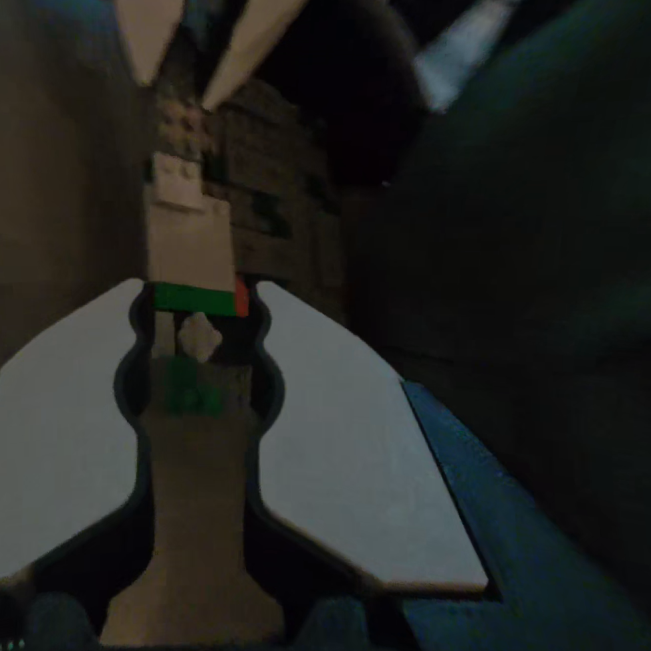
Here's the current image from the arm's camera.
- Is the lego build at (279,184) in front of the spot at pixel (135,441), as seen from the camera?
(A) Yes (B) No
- (B)
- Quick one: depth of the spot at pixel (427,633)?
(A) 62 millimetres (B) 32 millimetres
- (A)
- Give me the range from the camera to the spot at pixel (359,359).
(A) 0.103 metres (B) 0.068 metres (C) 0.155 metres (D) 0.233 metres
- (A)
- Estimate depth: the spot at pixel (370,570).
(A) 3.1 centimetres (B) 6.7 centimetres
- (B)
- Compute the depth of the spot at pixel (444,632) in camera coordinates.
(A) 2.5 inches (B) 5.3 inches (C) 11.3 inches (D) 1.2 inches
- (A)
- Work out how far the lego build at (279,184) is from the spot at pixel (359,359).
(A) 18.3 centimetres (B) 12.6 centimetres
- (B)
